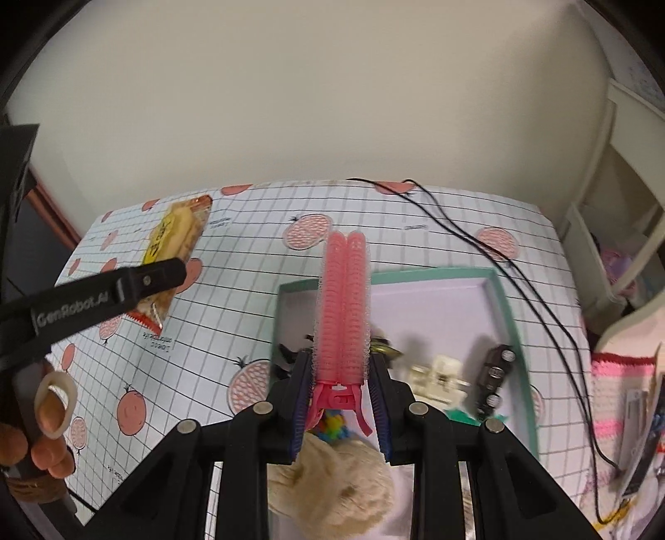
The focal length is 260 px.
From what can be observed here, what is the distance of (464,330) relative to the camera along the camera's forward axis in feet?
0.767

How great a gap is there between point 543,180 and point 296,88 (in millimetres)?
450

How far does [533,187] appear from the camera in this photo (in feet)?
1.096

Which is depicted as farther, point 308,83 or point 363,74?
point 308,83

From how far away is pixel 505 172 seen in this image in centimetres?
33.7

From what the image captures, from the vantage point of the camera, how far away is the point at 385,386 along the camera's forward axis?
0.093 metres

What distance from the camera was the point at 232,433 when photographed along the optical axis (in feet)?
0.212

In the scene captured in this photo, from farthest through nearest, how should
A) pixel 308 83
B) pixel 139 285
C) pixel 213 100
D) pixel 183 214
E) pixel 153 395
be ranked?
1. pixel 213 100
2. pixel 308 83
3. pixel 153 395
4. pixel 183 214
5. pixel 139 285

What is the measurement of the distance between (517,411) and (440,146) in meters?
0.387

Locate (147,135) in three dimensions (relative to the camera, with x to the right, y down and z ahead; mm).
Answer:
(-444, -371, 393)

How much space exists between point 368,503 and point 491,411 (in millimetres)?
123

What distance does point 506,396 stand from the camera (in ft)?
0.626

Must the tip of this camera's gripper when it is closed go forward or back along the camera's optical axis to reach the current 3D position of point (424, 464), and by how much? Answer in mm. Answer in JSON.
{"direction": "back", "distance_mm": 75}

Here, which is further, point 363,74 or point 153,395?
point 363,74

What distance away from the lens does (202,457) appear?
2.39 inches

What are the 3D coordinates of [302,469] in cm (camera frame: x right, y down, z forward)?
(-2.5, 13.1, 15.7)

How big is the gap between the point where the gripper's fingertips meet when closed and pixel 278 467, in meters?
0.108

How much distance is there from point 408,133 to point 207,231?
36.4 centimetres

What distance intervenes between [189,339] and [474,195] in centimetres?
45.4

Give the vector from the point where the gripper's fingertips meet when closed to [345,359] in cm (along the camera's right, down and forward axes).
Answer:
(0.3, -0.7, -1.7)

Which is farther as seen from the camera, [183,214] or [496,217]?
[496,217]

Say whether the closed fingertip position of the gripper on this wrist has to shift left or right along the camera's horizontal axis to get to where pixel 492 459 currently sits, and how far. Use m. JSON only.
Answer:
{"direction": "right", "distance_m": 0.043}

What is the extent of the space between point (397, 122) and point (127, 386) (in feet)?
1.820

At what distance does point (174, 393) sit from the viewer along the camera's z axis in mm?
239

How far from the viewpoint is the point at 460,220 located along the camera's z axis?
31.7cm

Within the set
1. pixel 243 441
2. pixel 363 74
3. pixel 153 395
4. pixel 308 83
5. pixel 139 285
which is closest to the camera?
pixel 243 441

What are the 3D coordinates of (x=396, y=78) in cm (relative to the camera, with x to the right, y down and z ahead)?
(8.6, -31.1, 26.7)
